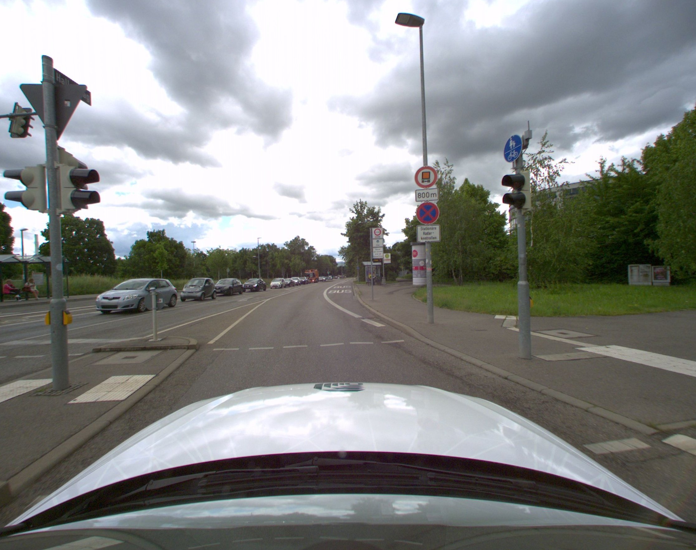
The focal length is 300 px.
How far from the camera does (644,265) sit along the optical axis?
22.4 meters

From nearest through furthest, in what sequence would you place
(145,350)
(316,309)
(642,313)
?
1. (145,350)
2. (642,313)
3. (316,309)

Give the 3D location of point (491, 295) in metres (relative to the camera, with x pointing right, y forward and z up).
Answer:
(6.56, 14.28, -0.91)

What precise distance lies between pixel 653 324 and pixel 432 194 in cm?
645

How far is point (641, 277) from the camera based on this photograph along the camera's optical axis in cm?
2253

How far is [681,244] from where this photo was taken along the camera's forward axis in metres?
14.2

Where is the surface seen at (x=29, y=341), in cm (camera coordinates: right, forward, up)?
(-819, 737, -168)

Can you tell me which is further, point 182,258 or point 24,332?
point 182,258

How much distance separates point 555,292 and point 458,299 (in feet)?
14.9

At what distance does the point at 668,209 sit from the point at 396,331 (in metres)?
15.5

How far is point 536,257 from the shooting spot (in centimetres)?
1540

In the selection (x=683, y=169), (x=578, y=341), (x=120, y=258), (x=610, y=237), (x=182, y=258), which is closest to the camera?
(x=578, y=341)

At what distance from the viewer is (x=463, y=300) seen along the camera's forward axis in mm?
12437

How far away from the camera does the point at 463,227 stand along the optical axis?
2233 cm

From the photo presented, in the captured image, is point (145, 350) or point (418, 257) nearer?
point (145, 350)

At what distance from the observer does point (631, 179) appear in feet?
74.2

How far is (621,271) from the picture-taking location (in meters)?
23.7

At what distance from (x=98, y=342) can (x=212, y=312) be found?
574cm

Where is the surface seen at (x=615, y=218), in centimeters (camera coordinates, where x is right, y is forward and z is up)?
(1871, 2204, 393)

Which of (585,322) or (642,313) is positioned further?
(642,313)

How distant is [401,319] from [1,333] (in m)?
12.0

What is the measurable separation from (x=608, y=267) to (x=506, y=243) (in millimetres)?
9306

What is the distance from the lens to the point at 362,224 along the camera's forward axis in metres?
40.0
